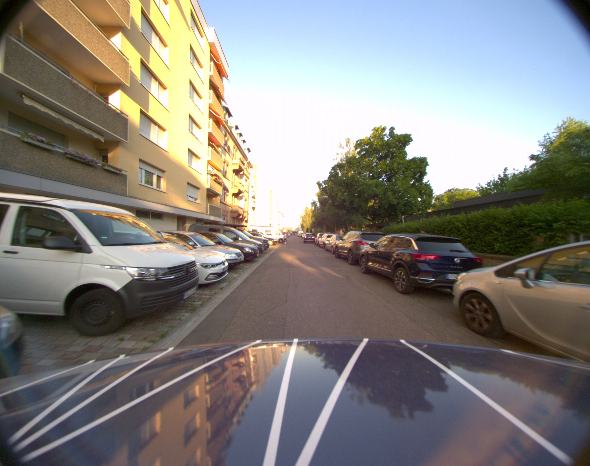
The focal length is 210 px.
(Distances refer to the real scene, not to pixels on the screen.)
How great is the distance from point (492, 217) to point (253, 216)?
35.3m

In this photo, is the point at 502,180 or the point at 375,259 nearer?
the point at 375,259

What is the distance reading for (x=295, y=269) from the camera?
919 cm

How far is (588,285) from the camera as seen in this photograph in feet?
9.30

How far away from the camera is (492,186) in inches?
2017

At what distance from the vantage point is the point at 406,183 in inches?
694

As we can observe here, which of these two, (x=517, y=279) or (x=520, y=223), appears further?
(x=520, y=223)

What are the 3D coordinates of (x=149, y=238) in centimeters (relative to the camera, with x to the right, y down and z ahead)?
(-321, 7, 452)

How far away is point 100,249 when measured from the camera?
318 cm

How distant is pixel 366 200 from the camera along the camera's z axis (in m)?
19.3

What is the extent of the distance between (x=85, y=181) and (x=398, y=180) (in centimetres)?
1972

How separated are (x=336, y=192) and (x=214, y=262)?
17079mm

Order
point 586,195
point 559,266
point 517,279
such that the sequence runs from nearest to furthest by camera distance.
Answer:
point 559,266 < point 517,279 < point 586,195

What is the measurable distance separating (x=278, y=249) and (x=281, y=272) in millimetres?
12706

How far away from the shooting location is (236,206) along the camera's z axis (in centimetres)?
2873

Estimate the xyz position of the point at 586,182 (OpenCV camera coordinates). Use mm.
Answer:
(10910, -1980, 7773)

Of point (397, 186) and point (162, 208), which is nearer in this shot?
point (162, 208)

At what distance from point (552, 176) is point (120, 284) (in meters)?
13.7

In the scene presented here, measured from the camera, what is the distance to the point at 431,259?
15.2ft

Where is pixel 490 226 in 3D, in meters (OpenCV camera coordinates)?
(7.78, -0.35, 8.31)

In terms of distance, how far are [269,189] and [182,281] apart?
182 ft

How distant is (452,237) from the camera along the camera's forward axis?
1044cm

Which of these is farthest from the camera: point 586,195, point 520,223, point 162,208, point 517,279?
point 162,208
